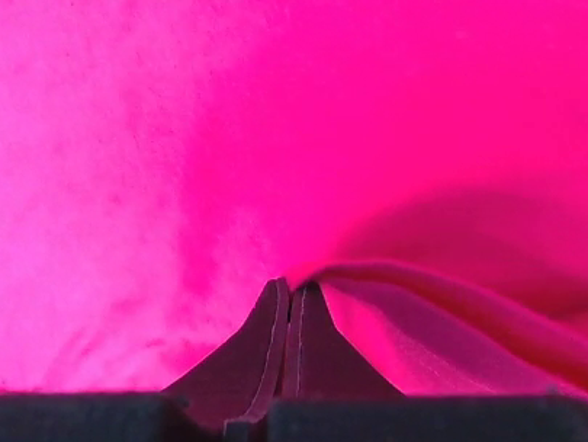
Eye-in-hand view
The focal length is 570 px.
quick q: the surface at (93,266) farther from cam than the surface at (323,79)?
Yes

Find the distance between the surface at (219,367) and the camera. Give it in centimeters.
About 9.0 centimeters

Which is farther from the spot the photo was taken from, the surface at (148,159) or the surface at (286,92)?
The surface at (148,159)

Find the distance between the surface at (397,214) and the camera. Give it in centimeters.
About 15.8 centimeters

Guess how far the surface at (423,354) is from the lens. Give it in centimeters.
About 17.4 centimeters

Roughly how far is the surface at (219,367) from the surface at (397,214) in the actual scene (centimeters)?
About 8.2 centimeters

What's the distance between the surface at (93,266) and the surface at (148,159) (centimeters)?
About 6.7 centimeters

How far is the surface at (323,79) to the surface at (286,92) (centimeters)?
About 1.2 centimeters

